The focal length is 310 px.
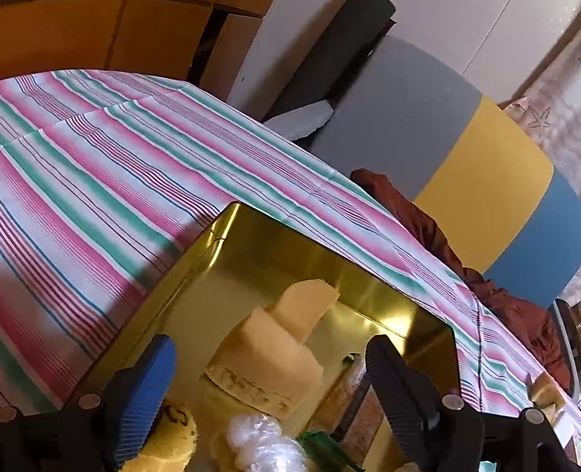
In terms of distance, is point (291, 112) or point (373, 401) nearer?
point (373, 401)

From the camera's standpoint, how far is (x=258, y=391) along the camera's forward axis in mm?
186

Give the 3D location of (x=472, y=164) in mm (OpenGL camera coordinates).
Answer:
(584, 232, -859)

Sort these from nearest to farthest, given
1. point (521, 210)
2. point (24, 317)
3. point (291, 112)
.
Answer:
point (24, 317)
point (291, 112)
point (521, 210)

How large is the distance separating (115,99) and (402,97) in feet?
2.65

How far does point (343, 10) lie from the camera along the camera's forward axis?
0.90 metres

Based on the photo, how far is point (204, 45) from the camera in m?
0.90

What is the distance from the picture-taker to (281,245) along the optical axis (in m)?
0.30

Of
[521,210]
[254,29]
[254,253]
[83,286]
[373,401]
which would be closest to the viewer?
[83,286]

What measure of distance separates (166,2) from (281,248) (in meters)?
0.76

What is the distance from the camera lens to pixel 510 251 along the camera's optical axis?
2.944 feet

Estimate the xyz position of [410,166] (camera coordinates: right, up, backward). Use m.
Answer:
(0.381, 0.221, -0.925)

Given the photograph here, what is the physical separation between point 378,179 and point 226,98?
1.02 metres

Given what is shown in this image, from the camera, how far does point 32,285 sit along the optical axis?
177 mm

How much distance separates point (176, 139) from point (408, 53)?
0.83 meters

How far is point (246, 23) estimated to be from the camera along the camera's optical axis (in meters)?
0.99

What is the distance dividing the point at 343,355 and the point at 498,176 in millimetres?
903

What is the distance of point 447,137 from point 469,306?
0.62m

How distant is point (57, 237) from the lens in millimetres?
217

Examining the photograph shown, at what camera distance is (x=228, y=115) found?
527 millimetres

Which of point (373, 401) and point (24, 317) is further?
point (373, 401)

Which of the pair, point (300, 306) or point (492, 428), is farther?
point (300, 306)

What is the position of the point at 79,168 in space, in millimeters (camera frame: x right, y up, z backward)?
(-231, 78, -282)
